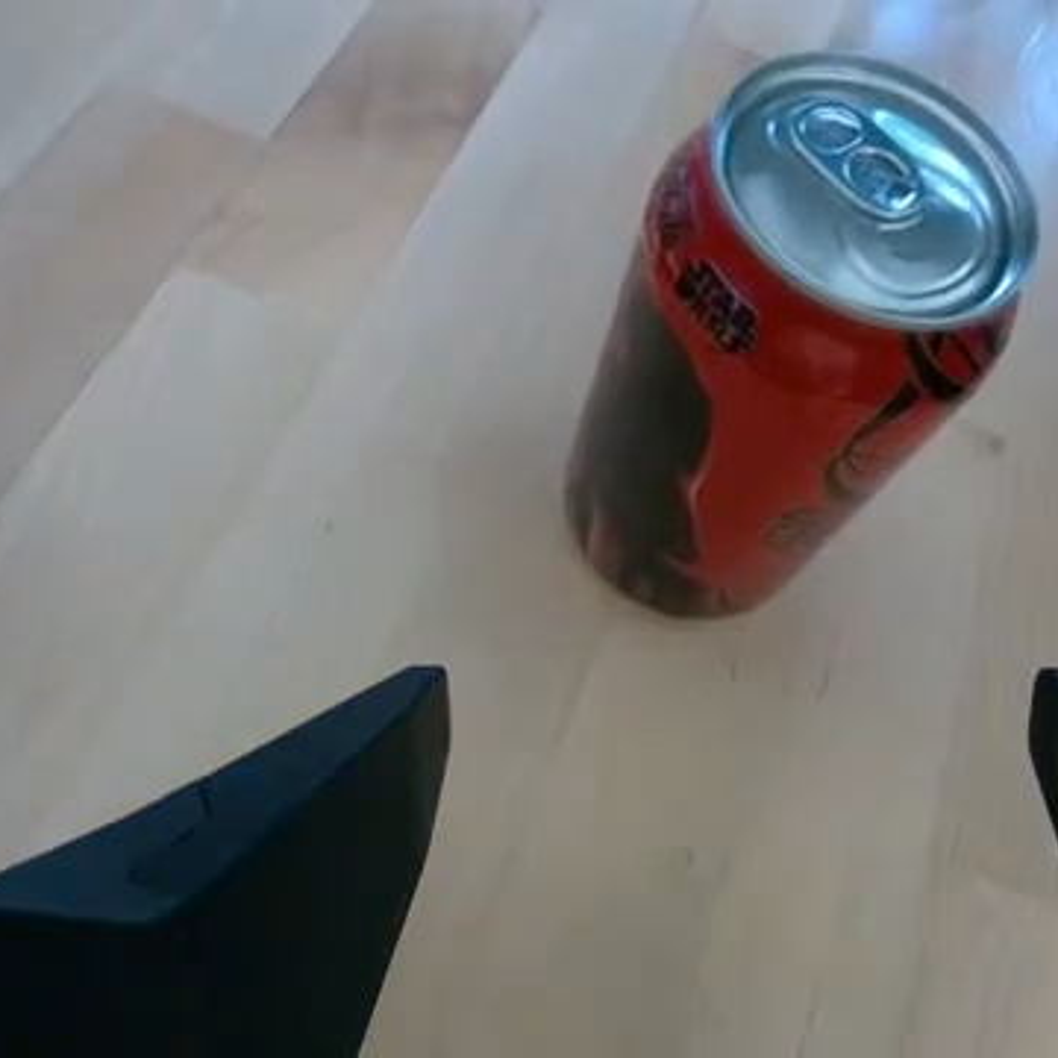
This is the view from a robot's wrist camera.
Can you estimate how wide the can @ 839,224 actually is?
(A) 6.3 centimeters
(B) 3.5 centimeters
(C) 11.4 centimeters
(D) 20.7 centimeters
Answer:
(A)
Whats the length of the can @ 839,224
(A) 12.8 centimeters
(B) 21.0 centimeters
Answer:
(A)
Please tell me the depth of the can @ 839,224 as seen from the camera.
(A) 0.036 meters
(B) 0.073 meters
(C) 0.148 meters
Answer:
(C)
